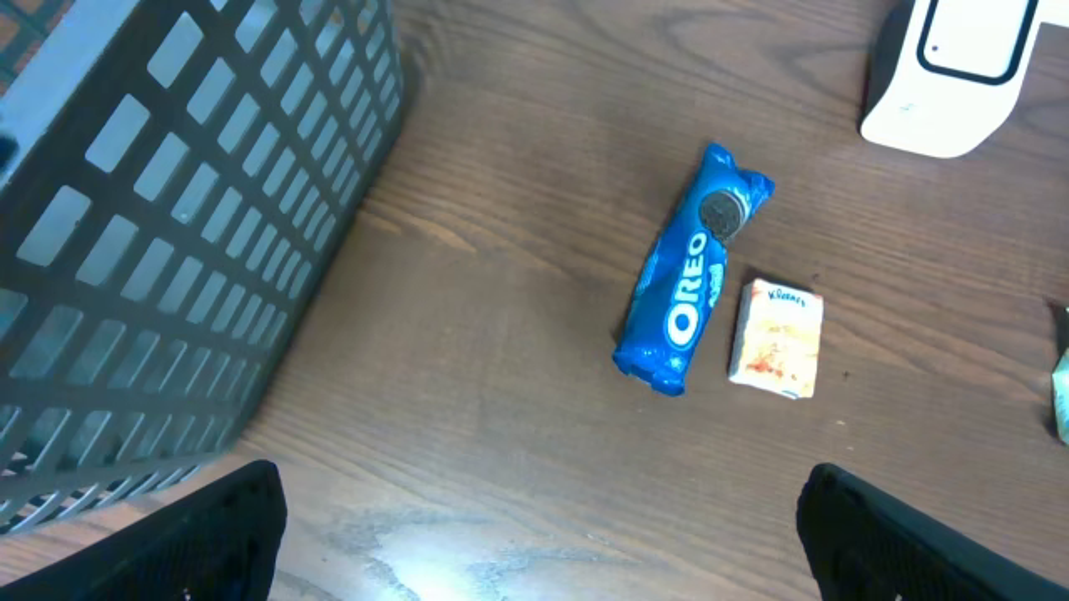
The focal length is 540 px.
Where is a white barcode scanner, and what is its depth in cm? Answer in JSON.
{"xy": [952, 52], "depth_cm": 39.2}
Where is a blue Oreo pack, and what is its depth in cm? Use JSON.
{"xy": [680, 282], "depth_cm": 38.6}
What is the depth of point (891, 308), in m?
0.412
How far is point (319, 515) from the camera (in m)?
0.372
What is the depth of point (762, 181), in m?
0.417
